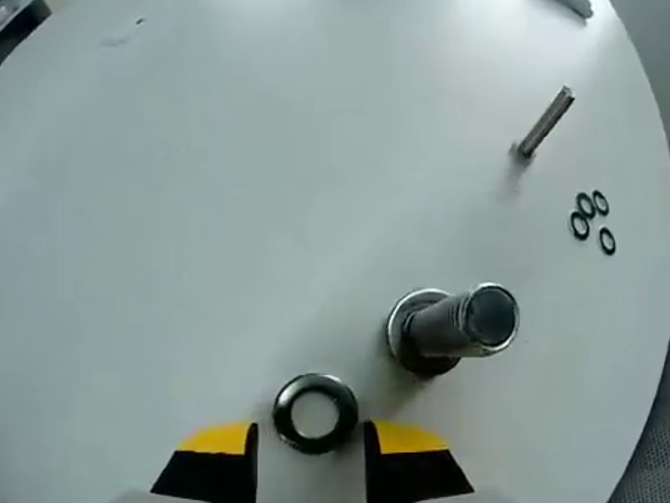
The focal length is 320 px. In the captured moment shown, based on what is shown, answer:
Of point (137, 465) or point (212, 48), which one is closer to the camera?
point (137, 465)

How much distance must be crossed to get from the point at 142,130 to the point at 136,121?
15 mm

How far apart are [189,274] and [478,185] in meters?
0.162

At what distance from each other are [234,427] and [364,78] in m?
0.210

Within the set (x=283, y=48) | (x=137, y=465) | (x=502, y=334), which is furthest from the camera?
(x=283, y=48)

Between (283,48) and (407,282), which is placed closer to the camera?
(407,282)

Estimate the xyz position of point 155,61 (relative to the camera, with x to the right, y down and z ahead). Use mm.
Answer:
(-149, -172, 207)

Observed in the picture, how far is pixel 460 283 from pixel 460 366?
40 mm

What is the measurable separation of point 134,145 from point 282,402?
0.610ft

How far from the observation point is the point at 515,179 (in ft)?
0.548

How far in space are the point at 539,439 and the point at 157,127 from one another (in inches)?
11.79

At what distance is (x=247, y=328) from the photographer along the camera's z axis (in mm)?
137

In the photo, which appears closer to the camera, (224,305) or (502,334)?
(502,334)

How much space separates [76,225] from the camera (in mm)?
155

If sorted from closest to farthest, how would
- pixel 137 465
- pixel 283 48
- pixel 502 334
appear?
pixel 502 334 < pixel 137 465 < pixel 283 48

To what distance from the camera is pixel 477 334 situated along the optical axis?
7.4 centimetres

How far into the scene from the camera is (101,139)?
0.178m

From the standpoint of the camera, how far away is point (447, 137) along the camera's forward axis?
0.573 feet

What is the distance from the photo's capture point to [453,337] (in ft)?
0.280

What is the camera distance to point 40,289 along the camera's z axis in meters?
0.140

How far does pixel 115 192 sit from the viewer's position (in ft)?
0.531

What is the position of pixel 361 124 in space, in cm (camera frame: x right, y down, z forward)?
(1.6, -7.5, 17.6)

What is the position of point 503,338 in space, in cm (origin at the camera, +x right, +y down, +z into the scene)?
(4.5, 2.2, 7.3)
